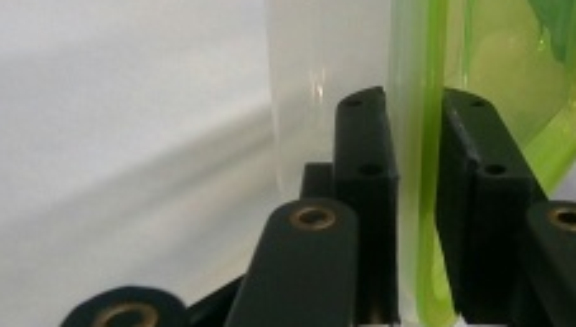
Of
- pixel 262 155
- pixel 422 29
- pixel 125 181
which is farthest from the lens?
pixel 262 155

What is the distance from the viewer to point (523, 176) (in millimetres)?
77

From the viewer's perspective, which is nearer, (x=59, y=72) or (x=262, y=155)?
(x=59, y=72)

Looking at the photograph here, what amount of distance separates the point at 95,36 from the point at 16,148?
1.98 inches

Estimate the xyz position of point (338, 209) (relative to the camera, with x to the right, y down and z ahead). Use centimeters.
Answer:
(0.7, 0.6, 7.6)

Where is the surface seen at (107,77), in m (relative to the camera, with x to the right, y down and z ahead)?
(-0.060, -0.029, 0.198)

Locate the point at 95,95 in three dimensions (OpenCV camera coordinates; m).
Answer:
(-0.062, -0.023, 0.193)

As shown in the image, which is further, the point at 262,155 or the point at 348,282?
the point at 262,155

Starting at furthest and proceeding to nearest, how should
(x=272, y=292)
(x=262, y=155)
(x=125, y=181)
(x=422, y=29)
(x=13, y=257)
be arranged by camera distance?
(x=262, y=155) → (x=125, y=181) → (x=13, y=257) → (x=422, y=29) → (x=272, y=292)

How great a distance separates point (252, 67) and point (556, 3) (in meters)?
0.125

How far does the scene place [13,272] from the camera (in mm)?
160

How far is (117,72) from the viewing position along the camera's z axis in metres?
0.201

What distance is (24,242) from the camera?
6.46 inches

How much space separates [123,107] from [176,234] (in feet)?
0.154

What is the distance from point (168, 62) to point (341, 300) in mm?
170

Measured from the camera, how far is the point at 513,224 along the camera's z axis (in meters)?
0.078

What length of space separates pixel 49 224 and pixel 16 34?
0.062m

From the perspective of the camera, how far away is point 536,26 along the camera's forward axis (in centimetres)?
18.5

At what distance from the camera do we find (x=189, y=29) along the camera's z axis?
226 mm

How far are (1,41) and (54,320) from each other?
0.086m

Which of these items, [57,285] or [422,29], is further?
[57,285]

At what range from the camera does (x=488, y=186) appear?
0.078 m

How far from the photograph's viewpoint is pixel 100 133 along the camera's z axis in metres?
0.188
